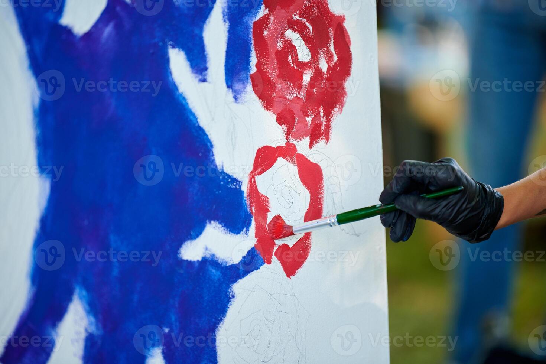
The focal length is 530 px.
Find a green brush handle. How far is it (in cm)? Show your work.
Position in the image: (386, 208)
Edge pixels: (337, 220), (462, 188)
Apparent size = sqrt((462 - 337)^2 + (220 - 188)^2) = 129 px
Real size ≈ 12.9 cm
Distance = focal length * real size / apparent size = 530 * 12.9 / 129 = 53.0 cm
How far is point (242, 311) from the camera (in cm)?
54.7
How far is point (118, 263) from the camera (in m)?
0.53
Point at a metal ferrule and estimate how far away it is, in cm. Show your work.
Position in the image: (315, 225)
Edge pixels: (292, 230), (337, 219)
Apparent size = sqrt((337 - 292)^2 + (230 - 219)^2) = 46 px
Real size ≈ 4.7 cm
Distance = focal length * real size / apparent size = 530 * 4.7 / 46 = 54.2 cm
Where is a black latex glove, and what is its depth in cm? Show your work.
Position in the image: (442, 211)
Edge pixels: (381, 192), (501, 211)
Apparent size = sqrt((501 - 381)^2 + (211 - 192)^2) = 121 px
Real size ≈ 12.7 cm
Distance = focal length * real size / apparent size = 530 * 12.7 / 121 = 55.6 cm
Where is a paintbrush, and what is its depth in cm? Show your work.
Position in the image: (343, 217)
Edge pixels: (269, 232), (462, 188)
Apparent size = sqrt((462 - 269)^2 + (232 - 188)^2) = 198 px
Real size ≈ 20.1 cm
Distance = focal length * real size / apparent size = 530 * 20.1 / 198 = 53.8 cm
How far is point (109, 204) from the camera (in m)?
0.53
